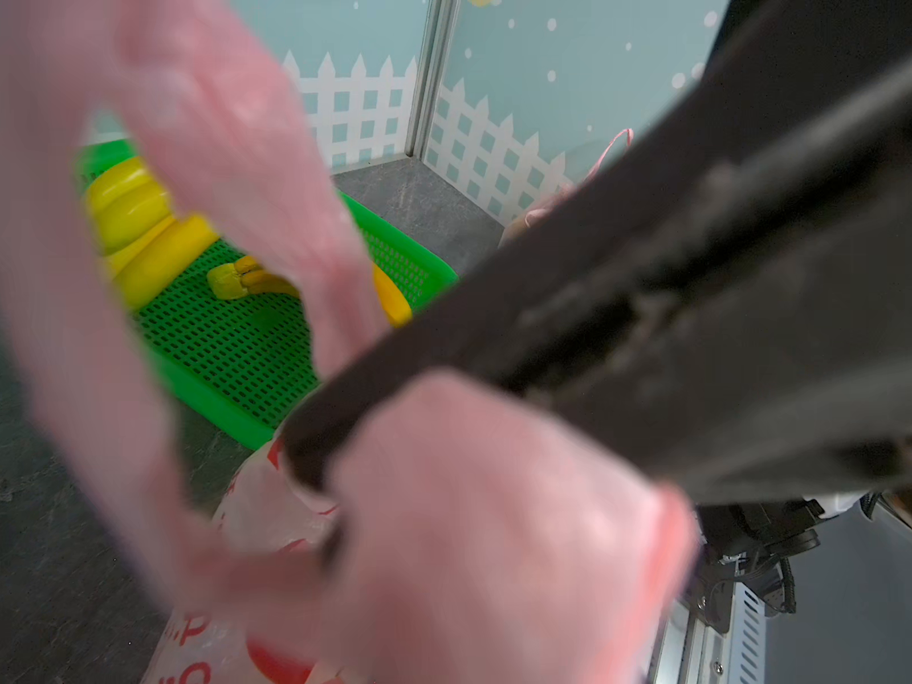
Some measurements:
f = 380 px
How far does the hand have to reach forward to get level with the yellow banana seen at <163, 252>? Answer: Approx. 11.8 in.
Does the end effector need a leftward or rightward shift to align with the green basket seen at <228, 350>? Answer: Left.
Should the TCP slide left or right to align with the yellow banana seen at <163, 252>? Answer: Left.
How much further along its pointing direction must the tool tip go to reach the level of the green basket? Answer: Approx. 11.1 in.
